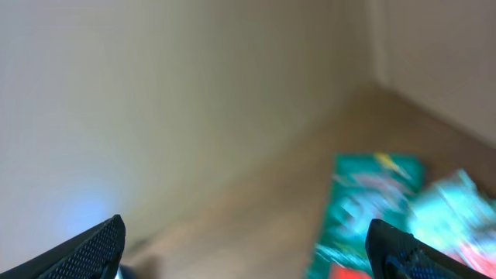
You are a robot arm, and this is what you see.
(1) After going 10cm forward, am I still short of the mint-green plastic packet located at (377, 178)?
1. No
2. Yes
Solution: 2
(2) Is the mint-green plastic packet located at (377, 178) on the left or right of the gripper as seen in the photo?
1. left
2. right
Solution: 2
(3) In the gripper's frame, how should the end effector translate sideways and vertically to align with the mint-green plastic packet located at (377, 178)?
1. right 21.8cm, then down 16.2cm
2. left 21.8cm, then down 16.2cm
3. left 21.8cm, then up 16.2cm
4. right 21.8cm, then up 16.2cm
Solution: 1
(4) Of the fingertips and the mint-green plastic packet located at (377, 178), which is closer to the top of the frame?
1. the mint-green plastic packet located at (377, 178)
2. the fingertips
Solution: 1
